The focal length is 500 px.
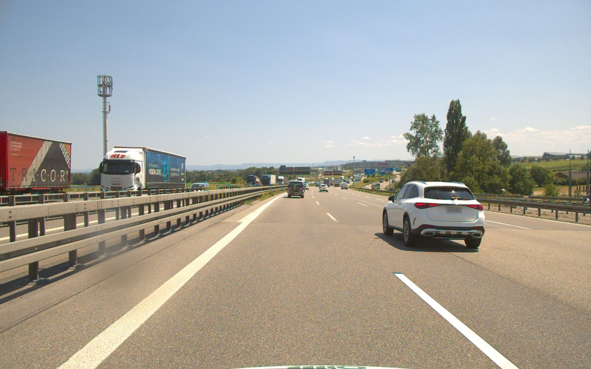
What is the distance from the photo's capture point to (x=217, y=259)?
32.7 feet

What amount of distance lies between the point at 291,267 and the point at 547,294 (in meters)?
4.22

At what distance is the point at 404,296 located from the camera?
268 inches

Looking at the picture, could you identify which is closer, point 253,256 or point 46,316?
point 46,316

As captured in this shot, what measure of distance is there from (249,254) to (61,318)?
536 centimetres

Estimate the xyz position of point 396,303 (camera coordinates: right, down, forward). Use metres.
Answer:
(1.25, 1.50, 6.44)

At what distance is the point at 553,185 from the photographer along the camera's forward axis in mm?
66411

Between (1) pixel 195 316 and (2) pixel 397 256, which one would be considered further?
(2) pixel 397 256

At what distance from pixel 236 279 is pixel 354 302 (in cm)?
222

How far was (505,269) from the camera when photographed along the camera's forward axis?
9306mm

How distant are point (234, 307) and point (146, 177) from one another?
35.4m

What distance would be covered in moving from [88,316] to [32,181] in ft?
94.4

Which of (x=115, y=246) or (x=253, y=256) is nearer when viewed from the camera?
(x=253, y=256)

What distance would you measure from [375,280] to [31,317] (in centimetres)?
483

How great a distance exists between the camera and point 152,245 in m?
12.1

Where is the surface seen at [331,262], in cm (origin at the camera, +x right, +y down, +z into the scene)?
(62, 151, 976)

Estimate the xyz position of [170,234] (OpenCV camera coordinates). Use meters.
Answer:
(-3.82, 1.47, 14.57)

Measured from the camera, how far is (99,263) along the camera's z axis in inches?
364

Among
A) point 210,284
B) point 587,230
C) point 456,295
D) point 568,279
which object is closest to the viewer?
point 456,295

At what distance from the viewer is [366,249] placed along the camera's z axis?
11763 mm

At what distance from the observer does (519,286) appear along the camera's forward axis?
778 cm

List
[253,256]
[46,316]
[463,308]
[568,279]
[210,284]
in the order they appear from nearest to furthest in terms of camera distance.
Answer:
1. [46,316]
2. [463,308]
3. [210,284]
4. [568,279]
5. [253,256]

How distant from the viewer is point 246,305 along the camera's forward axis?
6.19 meters
